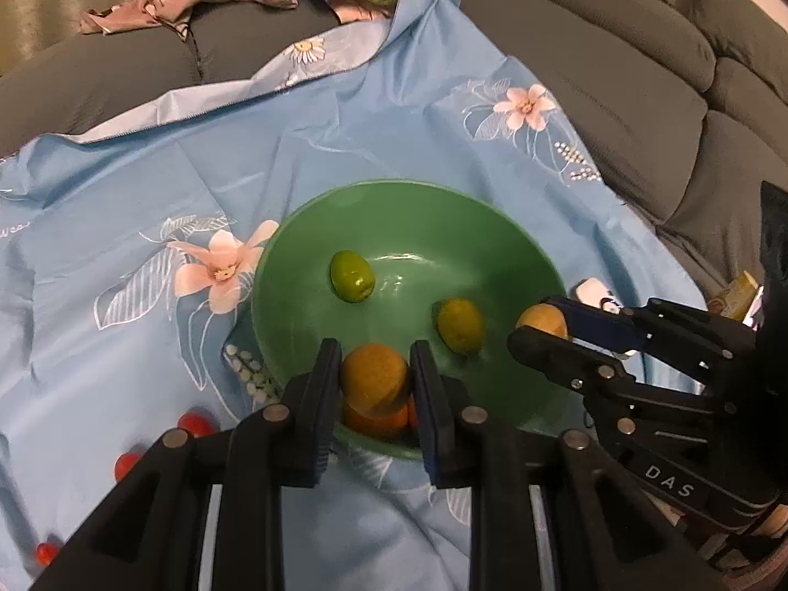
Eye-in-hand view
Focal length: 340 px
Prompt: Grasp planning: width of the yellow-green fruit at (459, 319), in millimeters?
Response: 37 millimeters.

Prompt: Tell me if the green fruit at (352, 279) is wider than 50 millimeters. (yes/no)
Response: No.

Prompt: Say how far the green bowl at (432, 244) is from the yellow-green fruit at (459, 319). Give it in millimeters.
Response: 80 millimeters.

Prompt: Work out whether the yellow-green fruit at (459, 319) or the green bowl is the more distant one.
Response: The green bowl.

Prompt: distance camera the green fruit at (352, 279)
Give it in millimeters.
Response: 263 millimeters.

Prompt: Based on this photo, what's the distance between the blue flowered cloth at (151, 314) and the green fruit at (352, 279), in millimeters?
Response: 170 millimeters.

